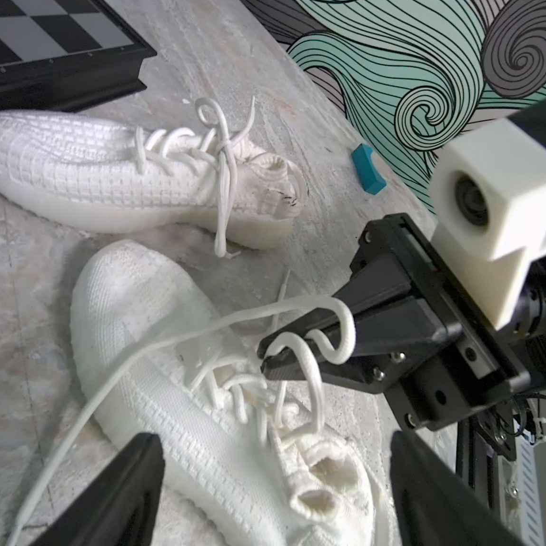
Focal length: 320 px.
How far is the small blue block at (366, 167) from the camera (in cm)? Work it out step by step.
Physical size ≈ 8.1 cm
Edge pixels: (358, 146), (377, 193)
Size in the image = sqrt((377 - 358)^2 + (193 - 146)^2) = 51 px
Distance from the camera = focal length * physical size / size in the image = 320 * 8.1 / 51 = 50.8 cm
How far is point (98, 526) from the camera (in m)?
0.06
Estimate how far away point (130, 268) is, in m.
0.20
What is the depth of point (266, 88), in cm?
47.7
